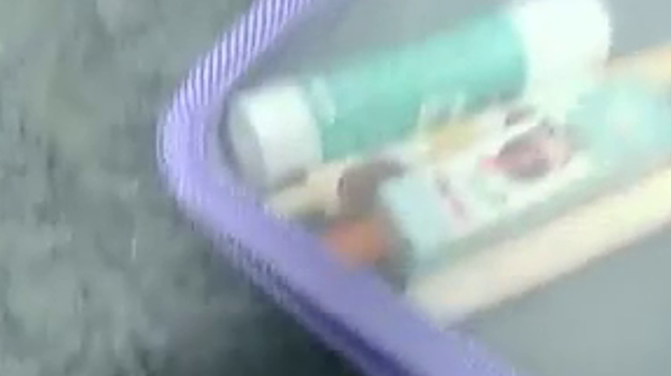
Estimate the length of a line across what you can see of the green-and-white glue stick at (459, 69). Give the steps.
Real size: about 9.1 cm
Opposite edges: (230, 148), (608, 18)
Apparent size = sqrt((608 - 230)^2 + (148 - 18)^2) = 400 px
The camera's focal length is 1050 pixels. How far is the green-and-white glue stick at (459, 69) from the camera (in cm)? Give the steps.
Depth = focal length * real size / apparent size = 1050 * 9.1 / 400 = 23.9 cm
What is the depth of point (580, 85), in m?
0.229
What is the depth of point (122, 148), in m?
0.224
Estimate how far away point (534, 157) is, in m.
0.222
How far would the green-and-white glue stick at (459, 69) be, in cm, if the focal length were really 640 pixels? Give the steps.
Depth = focal length * real size / apparent size = 640 * 9.1 / 400 = 14.6 cm
